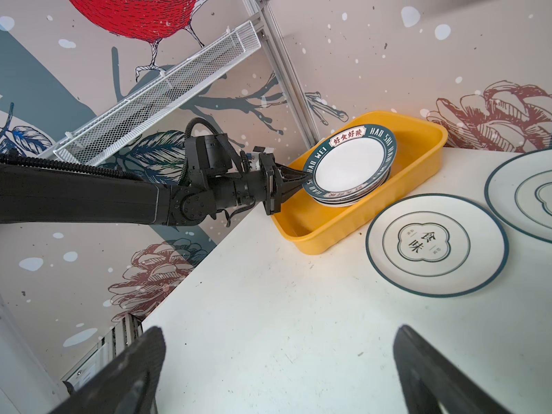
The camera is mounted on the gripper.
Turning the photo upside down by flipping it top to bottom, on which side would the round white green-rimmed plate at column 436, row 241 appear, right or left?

right

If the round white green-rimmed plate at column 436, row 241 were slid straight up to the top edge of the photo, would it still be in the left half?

no

